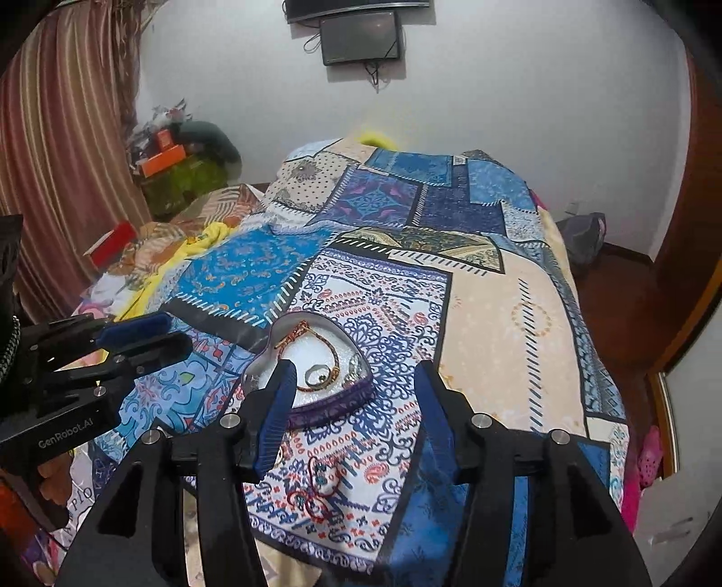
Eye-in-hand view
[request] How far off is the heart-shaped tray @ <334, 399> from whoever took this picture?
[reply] Approx. 188 mm
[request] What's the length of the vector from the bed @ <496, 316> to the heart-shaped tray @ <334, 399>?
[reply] Approx. 207 mm
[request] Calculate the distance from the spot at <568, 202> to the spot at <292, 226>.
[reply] Approx. 1603 mm
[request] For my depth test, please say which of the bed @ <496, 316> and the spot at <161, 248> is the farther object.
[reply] The spot at <161, 248>
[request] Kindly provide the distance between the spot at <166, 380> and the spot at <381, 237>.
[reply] Approx. 337 mm
